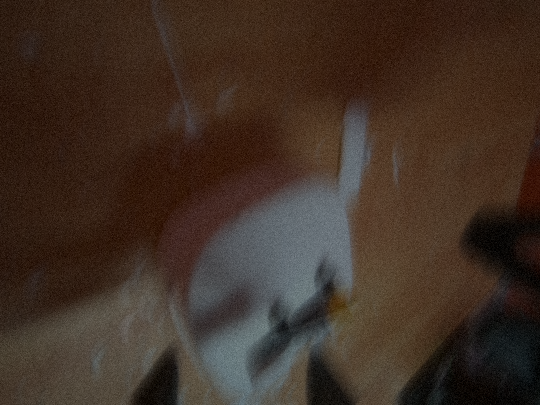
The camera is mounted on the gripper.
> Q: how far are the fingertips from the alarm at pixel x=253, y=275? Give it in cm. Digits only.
3.1
